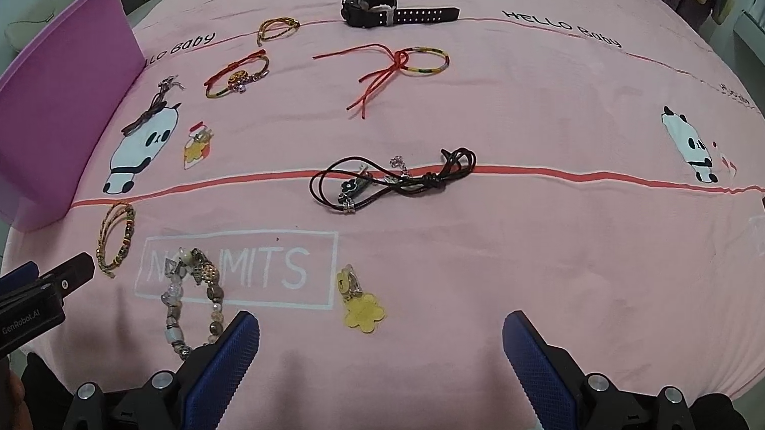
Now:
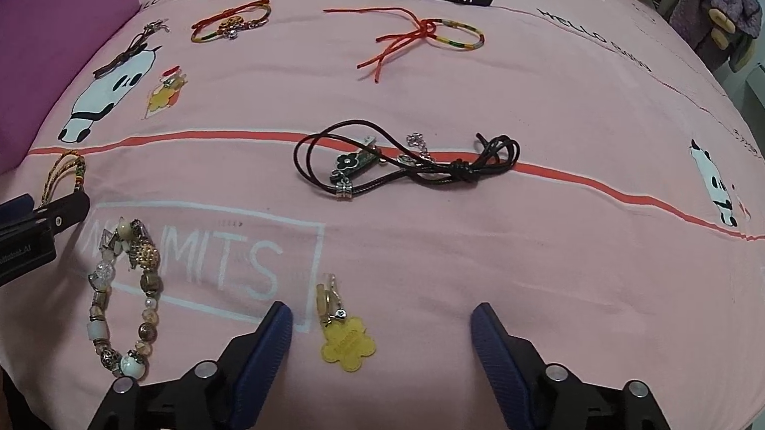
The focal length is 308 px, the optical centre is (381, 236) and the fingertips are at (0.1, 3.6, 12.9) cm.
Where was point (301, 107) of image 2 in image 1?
[310, 148]
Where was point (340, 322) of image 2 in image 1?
[357, 297]
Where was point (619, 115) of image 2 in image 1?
[579, 102]
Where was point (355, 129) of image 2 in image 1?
[350, 163]
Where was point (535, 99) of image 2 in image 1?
[495, 107]
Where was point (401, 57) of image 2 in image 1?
[381, 92]
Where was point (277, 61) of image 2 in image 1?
[284, 111]
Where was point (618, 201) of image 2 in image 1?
[571, 181]
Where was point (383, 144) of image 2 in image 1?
[373, 170]
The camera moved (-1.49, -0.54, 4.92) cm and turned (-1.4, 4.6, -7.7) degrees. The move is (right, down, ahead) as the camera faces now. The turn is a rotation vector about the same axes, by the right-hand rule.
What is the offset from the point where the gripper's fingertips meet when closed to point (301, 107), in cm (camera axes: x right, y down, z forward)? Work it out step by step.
In image 1: (310, 148)
Lens distortion: too large to triangulate
Depth by eye ≈ 14.7 cm
Right of the camera ≈ -4.2 cm
Down from the camera ≈ -6.7 cm
Offset = (right, down, depth) − fingertips = (-4.2, -6.7, 14.7) − (0.1, 3.6, 12.9) = (-4.3, -10.3, 1.8) cm
Is that point where the fingertips would close? no
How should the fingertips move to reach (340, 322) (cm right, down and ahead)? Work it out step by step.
In image 1: (357, 297)
Lens distortion: small
Without the rotation = (357, 297) rotated by (1.4, -4.6, 7.7) degrees = (325, 284)
Parallax in y = 284 − 322 = -38 px
Pixels from centre = 284 − 236 = 48 px
Depth = (focal length × move down − pixels from centre × move ahead) ÷ parallax = (308 × (-0.54) − 48 × 4.92) ÷ (-38) = (-166.32 − 236.16) ÷ (-38) = -402.48 ÷ (-38) = 10.6 cm
Right of the camera = (x − centre x) × depth ÷ focal length = (340 − 381) × 10.6 ÷ 308 = -1.4 cm
Down from the camera = (y − centre y) × depth ÷ focal length = (322 − 236) × 10.6 ÷ 308 = 3.0 cm
Offset = (right, down, depth) − fingertips = (-1.4, 3.0, 10.6) − (0.1, 3.6, 12.9) = (-1.5, -0.6, -2.3) cm
Is that point where the fingertips would close? maybe
